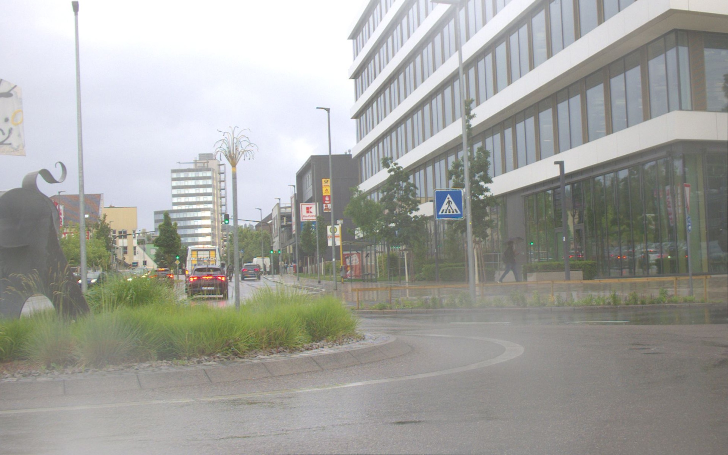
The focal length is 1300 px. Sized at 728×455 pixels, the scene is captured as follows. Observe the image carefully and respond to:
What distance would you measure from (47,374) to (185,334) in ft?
5.77

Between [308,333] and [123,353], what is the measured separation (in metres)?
2.49

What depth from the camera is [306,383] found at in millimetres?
13801

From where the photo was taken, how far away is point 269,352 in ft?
50.7

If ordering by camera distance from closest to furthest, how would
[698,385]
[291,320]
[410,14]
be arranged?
[698,385] < [291,320] < [410,14]

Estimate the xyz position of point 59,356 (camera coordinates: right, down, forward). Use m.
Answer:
(-3.38, 1.49, 14.55)

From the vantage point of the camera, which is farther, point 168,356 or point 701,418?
point 168,356

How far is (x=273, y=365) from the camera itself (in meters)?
14.5

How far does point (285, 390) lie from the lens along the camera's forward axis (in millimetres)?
13014

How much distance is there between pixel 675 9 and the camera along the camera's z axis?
46.0m

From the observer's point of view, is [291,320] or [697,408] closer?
[697,408]

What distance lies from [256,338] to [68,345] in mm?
2190

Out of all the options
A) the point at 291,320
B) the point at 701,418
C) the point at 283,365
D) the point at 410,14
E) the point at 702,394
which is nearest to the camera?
the point at 701,418

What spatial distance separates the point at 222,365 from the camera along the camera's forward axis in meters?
14.7

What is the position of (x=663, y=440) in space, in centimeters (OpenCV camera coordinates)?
(210, 151, 906)

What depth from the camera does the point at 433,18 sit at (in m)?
33.8

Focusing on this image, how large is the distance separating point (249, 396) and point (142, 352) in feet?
6.98

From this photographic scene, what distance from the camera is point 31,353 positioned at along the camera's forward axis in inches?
629

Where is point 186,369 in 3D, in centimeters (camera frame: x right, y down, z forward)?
(-195, 162, 1443)

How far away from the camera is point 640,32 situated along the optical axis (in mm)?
49838

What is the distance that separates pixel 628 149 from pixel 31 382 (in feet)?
144

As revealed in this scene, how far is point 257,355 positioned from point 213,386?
144 cm
